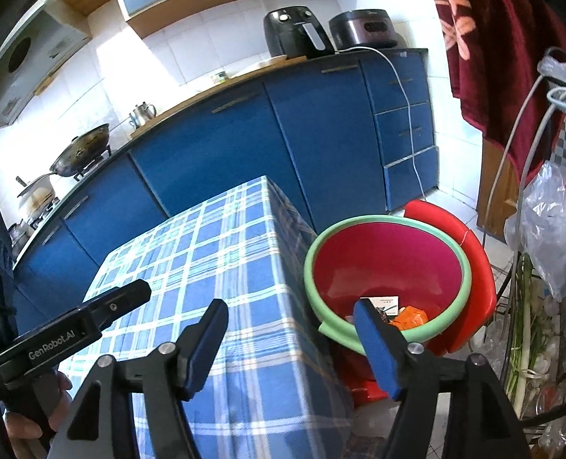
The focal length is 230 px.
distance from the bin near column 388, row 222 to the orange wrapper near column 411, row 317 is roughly 19.1 cm
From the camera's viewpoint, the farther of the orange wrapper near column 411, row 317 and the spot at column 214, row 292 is the orange wrapper near column 411, row 317.
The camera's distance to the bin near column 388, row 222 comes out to 38.8 cm.
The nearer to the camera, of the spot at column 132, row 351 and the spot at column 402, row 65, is the spot at column 132, row 351.
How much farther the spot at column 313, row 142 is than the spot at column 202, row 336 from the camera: 68.9 cm.
